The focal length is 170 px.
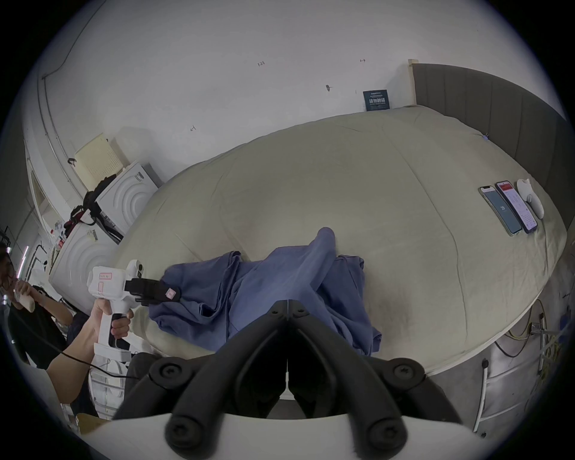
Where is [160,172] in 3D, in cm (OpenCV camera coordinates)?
(-119.1, -54.3, 125.4)

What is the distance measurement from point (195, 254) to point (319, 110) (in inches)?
42.18

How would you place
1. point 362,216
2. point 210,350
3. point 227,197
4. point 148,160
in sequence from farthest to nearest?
point 148,160, point 227,197, point 362,216, point 210,350

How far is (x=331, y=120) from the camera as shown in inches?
30.70

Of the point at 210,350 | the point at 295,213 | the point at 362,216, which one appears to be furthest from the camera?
the point at 295,213

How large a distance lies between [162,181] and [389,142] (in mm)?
1803

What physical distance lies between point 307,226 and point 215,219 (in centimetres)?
27.5

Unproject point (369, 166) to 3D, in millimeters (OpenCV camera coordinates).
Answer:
(208, -162, 382)

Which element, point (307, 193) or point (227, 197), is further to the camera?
point (227, 197)

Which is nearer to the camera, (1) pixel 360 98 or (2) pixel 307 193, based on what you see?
(2) pixel 307 193

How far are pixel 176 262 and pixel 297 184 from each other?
38.4cm

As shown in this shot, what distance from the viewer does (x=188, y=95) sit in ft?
2.61

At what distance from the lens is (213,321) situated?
23.0 centimetres

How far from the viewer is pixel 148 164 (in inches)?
46.35

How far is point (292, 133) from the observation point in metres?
0.79

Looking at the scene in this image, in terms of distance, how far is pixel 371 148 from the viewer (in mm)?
441

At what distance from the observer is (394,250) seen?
231 millimetres

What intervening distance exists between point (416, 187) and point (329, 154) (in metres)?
0.28

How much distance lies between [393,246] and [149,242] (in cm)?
79.5

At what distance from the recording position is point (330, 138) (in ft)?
1.90

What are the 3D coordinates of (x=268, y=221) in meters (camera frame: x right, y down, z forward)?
(-0.042, -0.019, 0.366)

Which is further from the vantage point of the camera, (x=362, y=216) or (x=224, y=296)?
(x=362, y=216)

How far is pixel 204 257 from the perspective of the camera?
0.36 metres
